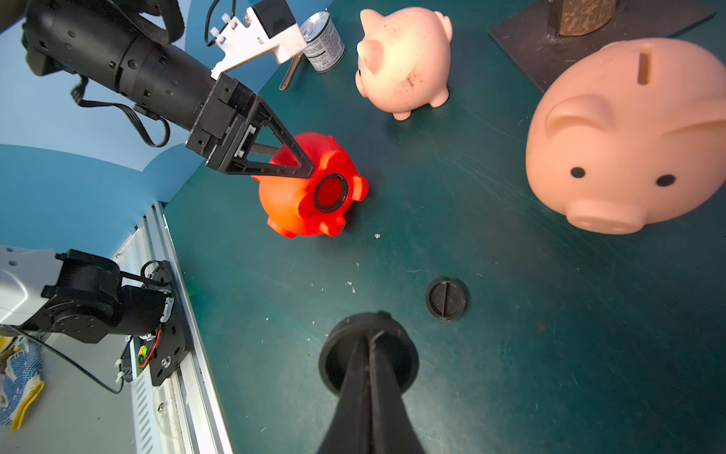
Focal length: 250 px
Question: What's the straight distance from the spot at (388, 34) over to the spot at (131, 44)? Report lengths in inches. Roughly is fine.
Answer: Around 9in, point to point.

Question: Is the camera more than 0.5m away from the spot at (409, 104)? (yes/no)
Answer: no

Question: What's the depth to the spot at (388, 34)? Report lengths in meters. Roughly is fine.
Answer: Looks like 0.29m.

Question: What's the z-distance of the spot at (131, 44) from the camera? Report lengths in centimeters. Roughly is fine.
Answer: Around 18cm.

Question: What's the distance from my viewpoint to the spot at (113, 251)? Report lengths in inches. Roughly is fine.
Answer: I'd say 24in.

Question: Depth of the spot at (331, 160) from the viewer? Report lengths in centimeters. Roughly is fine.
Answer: 27cm.

